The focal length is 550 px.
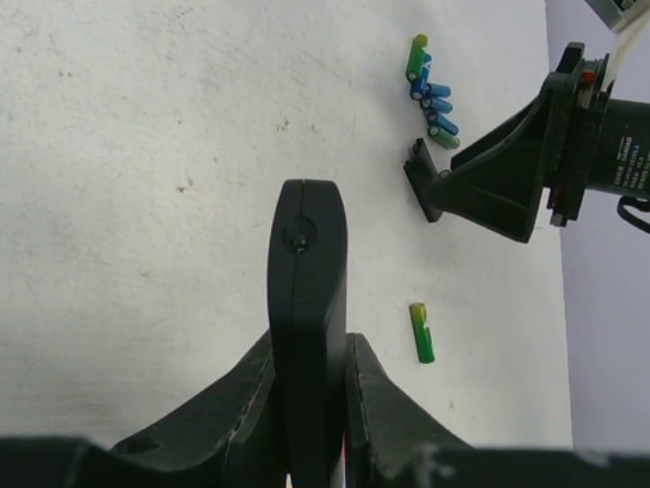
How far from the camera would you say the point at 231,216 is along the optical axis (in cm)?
25.3

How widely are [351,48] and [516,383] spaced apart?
0.387 meters

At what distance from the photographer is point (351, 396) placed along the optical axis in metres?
0.096

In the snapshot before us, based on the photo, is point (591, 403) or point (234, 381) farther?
point (591, 403)

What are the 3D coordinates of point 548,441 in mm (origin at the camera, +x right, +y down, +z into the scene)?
(274, 241, 650)

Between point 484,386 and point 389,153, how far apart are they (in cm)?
23.9

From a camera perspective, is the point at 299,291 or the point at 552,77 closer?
the point at 299,291

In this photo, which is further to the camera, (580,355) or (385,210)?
(580,355)

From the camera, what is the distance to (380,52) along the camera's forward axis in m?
0.393

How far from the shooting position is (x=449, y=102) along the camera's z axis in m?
0.465

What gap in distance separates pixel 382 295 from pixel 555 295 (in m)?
0.485

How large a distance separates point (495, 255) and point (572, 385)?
354 millimetres

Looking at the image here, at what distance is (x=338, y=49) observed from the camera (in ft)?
1.138

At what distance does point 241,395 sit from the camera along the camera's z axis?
0.314 feet

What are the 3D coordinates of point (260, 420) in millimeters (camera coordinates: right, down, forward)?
(-10, 28, 86)

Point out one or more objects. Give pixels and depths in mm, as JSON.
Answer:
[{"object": "slim black remote control", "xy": [308, 343], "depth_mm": 90}]

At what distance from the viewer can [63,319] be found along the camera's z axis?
0.181m

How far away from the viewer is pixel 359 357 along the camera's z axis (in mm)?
118
